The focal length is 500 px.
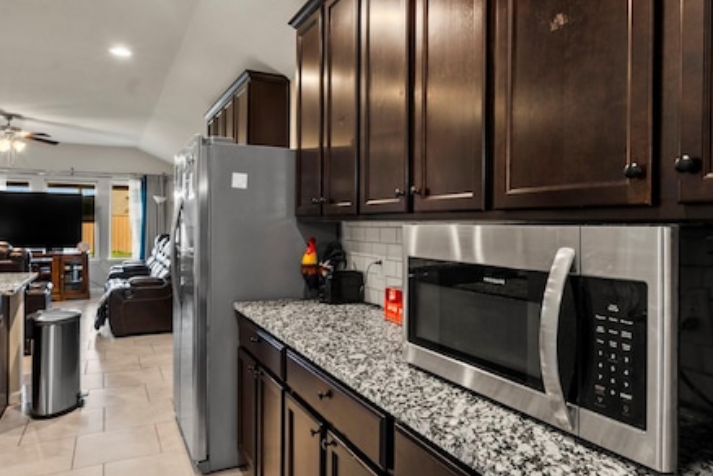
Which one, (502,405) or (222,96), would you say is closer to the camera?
(502,405)

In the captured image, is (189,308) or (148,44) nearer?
(189,308)

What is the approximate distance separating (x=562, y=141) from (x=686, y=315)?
458mm

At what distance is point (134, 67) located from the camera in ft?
15.0

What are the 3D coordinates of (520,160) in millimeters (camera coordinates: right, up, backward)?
(409, 192, -1272)

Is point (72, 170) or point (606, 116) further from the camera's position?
point (72, 170)

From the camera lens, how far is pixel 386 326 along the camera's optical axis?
6.76ft

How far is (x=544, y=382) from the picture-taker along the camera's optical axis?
3.27 ft

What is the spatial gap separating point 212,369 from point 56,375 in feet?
4.91

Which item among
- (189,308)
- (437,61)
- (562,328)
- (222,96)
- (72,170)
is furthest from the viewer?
(72,170)

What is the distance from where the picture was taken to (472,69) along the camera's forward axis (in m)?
1.43

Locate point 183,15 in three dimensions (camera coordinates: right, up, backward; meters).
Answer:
(-1.19, 1.51, -3.43)

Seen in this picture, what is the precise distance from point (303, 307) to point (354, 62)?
1.16 meters

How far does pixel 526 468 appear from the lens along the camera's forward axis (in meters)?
0.86

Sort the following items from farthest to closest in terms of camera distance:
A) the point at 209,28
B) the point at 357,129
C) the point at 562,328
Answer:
the point at 209,28 > the point at 357,129 > the point at 562,328

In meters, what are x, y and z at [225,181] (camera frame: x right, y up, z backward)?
(-0.68, 0.29, -2.57)

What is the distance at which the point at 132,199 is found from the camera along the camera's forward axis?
30.3ft

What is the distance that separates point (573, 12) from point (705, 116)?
0.39 metres

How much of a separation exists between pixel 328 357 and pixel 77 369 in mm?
2744

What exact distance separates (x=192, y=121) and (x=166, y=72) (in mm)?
1210

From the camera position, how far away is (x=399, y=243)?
247cm

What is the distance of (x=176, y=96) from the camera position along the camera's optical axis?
207 inches

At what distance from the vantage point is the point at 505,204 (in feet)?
4.33
